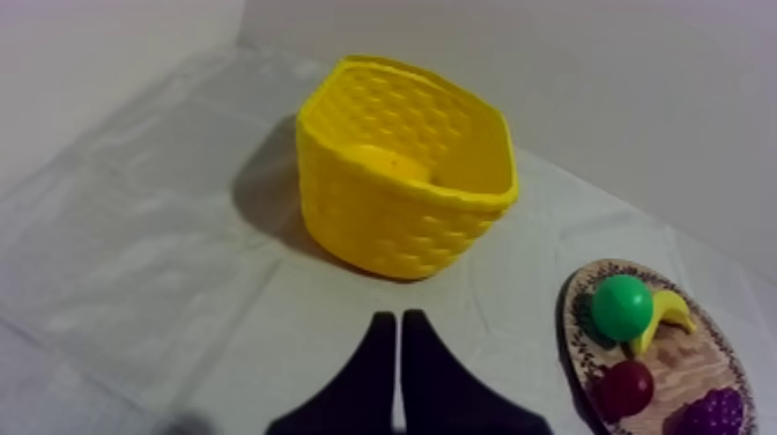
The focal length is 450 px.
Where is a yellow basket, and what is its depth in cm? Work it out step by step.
Location: (368, 207)
Edge pixels: (298, 116), (490, 223)
Size in the image = sqrt((490 - 298)**2 + (223 - 116)**2) = 220 px
Real size ~ 17.1 cm
Depth = focal length * real size / size in the image = 450 * 17.1 / 220 = 35.0 cm
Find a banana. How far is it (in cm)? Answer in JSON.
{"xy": [670, 307], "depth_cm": 43.9}
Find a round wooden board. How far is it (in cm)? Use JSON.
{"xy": [692, 361], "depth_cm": 42.1}
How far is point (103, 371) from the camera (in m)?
0.240
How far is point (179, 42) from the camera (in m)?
0.547
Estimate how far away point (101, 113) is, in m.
0.436
